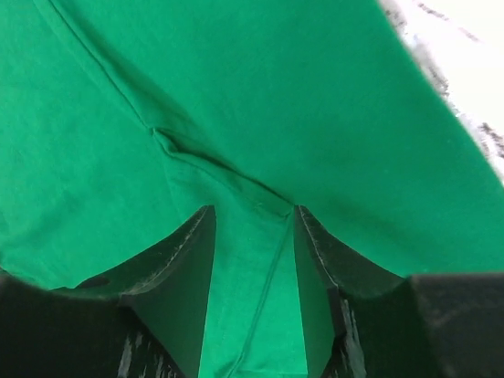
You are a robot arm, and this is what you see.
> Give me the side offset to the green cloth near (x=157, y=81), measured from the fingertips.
Roughly 0.048m to the left.
